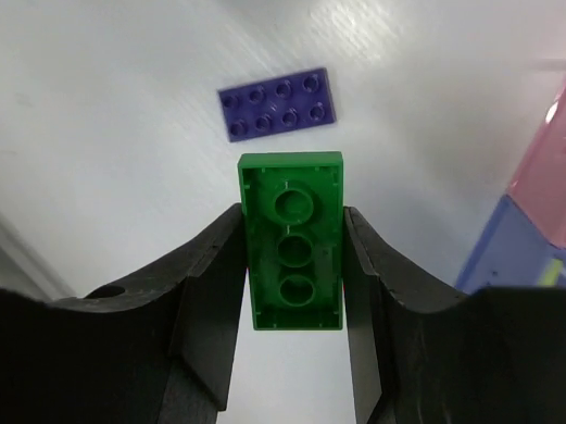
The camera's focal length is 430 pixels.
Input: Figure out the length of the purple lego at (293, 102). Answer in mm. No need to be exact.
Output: 62 mm
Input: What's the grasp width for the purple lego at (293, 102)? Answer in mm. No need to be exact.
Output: 30 mm
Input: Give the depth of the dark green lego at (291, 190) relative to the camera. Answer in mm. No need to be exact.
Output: 129 mm
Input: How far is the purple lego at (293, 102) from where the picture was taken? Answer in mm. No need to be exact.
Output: 236 mm
